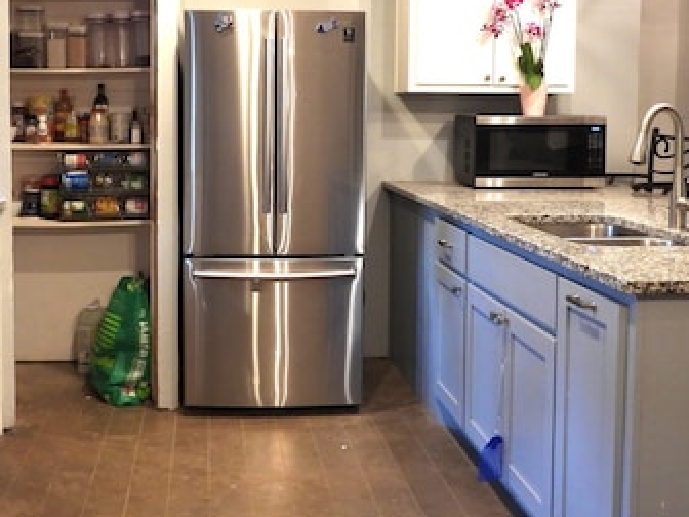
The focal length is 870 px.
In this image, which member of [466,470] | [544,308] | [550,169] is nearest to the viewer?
[544,308]

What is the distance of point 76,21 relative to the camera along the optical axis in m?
3.90

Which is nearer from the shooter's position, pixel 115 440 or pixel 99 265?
pixel 115 440

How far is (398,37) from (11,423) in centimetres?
239

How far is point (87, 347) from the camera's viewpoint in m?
4.10

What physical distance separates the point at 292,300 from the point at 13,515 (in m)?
1.35

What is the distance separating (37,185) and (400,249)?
171 centimetres

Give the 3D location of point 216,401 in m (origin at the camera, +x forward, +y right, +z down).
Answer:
(3.62, -0.53, 0.58)

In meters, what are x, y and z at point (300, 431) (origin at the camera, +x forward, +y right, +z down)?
(3.51, -0.18, 0.67)

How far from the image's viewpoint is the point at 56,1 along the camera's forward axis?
12.7 feet

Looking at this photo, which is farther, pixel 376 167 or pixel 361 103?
pixel 376 167

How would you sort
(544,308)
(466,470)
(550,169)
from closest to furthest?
1. (544,308)
2. (466,470)
3. (550,169)

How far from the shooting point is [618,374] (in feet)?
6.76

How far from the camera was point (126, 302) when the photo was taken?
3.69 metres

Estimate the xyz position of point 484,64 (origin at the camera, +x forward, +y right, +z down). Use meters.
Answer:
(3.99, 0.64, -0.89)

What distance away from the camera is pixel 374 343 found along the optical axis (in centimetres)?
446

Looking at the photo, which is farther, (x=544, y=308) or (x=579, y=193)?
(x=579, y=193)

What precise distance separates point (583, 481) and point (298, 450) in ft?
4.30

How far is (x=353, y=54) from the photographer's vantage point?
3.44 m

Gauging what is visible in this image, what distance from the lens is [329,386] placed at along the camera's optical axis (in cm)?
368

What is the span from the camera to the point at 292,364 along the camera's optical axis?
143 inches

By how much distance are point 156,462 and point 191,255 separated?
821mm

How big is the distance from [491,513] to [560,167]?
1658 millimetres
